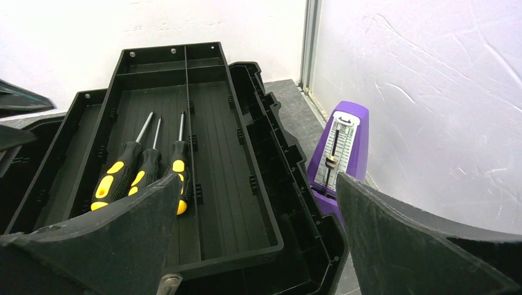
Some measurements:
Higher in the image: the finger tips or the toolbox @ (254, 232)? The finger tips are higher in the image.
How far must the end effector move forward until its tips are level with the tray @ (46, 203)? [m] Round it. 0.06 m in the pointing direction.
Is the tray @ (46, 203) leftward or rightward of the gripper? Left, as far as I can tell.
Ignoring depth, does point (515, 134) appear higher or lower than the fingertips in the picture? In the picture, point (515, 134) appears higher than the fingertips.
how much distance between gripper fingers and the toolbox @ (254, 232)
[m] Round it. roughly 0.09 m
